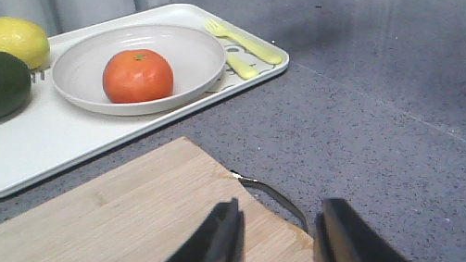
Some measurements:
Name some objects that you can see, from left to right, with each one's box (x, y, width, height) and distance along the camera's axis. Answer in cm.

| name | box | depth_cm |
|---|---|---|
| white plate | [52, 25, 174, 91] | 59.1 |
| orange fruit | [103, 49, 70, 54] | 45.9 |
| yellow fork | [205, 19, 78, 45] | 66.7 |
| yellow knife | [227, 52, 31, 28] | 56.9 |

